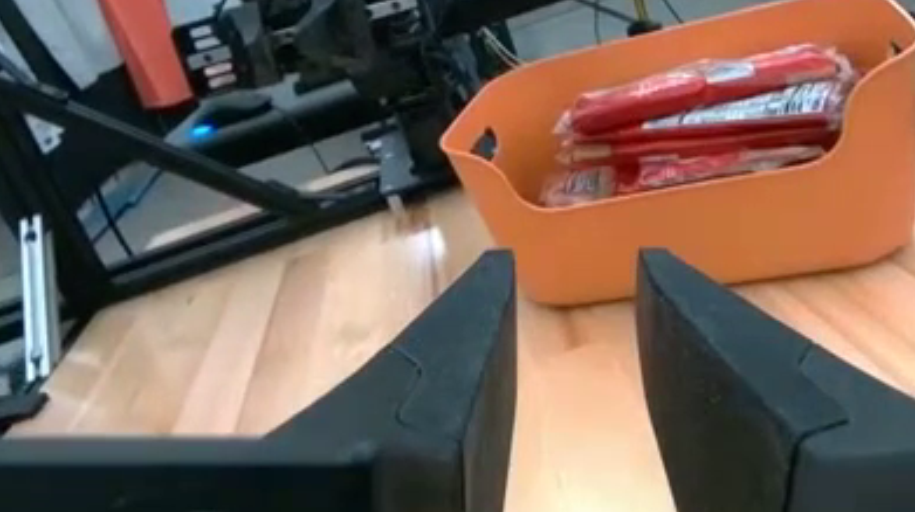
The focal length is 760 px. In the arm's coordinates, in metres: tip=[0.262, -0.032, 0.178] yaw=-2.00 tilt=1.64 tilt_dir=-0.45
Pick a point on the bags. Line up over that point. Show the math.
Bags: pixel (707, 106)
Where the gripper would land: below the image
Offset right in the image ≈ 0.091 m
Offset up in the image ≈ 0.357 m
Image right, in the arm's axes = (cos(yaw), sin(yaw)) = (cos(-2.00), sin(-2.00)) = (-0.416, -0.909)
Image up, in the arm's axes = (-sin(yaw), cos(yaw)) = (0.909, -0.416)
Move = offset right × image right + offset up × image up = 0.091 × (-0.416, -0.909) + 0.357 × (0.909, -0.416) = (0.287, -0.231) m
Target = tip + move = (0.262, -0.032) + (0.287, -0.231) = (0.549, -0.263) m
Length of the move = √(0.287² + (-0.231)²) = 0.368 m
Lined up before the move (within 0.02 m)? 0.368 ≥ 0.02, so no
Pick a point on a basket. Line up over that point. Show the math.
Basket: pixel (752, 227)
Where the gripper would land: below the image
Offset right in the image ≈ 0.085 m
Offset up in the image ≈ 0.285 m
Image right, in the arm's axes = (cos(yaw), sin(yaw)) = (cos(-2.00), sin(-2.00)) = (-0.416, -0.909)
Image up, in the arm's axes = (-sin(yaw), cos(yaw)) = (0.909, -0.416)
Move = offset right × image right + offset up × image up = 0.085 × (-0.416, -0.909) + 0.285 × (0.909, -0.416) = (0.224, -0.196) m
Target = tip + move = (0.262, -0.032) + (0.224, -0.196) = (0.486, -0.228) m
Length of the move = √(0.224² + (-0.196)²) = 0.298 m
Lined up before the move (within 0.02 m)? 0.298 ≥ 0.02, so no
